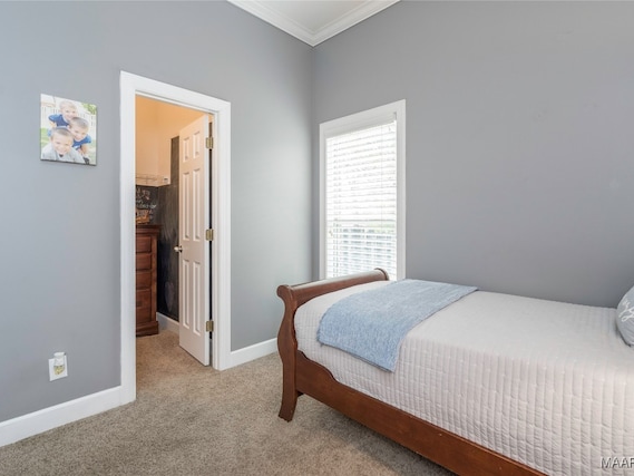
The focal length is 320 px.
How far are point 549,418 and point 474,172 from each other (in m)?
1.61

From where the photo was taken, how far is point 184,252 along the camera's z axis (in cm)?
305

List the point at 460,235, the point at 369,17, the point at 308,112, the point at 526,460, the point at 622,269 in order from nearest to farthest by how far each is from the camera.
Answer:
the point at 526,460, the point at 622,269, the point at 460,235, the point at 369,17, the point at 308,112

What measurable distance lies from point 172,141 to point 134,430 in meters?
3.13

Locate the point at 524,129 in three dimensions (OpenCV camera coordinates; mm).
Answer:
(1297, -677, 1999)

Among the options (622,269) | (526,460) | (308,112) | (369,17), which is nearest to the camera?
(526,460)

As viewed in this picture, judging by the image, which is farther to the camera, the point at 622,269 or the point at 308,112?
the point at 308,112

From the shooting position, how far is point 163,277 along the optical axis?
151 inches

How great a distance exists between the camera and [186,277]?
3.00 m

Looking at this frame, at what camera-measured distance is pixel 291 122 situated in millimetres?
3104

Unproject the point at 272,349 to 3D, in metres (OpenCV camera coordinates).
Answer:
(-0.42, 1.05, 3.00)

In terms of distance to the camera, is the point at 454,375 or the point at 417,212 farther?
the point at 417,212

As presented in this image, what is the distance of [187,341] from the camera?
296cm

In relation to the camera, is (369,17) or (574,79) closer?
(574,79)

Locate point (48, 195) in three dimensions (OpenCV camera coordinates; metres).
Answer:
(-1.53, -0.24, 1.81)

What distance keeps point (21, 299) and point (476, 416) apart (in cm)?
230

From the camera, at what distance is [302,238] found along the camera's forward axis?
10.6 feet

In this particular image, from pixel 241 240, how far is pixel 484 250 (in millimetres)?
1879

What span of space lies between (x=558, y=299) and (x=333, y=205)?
1918 mm

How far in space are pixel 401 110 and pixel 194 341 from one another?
2656 millimetres

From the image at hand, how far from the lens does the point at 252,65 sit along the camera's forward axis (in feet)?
9.12

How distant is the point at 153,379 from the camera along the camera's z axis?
7.88ft

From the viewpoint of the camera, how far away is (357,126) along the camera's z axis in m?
2.91
